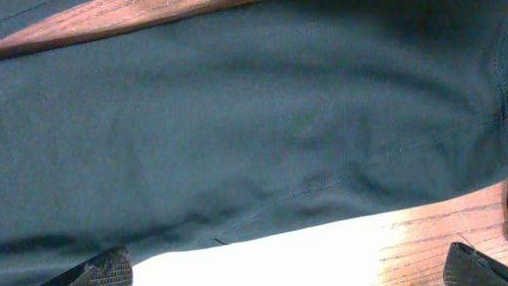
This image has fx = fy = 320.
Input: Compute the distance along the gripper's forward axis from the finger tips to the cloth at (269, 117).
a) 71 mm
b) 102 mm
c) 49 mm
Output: b
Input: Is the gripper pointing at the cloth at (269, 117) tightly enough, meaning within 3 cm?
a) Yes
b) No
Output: a
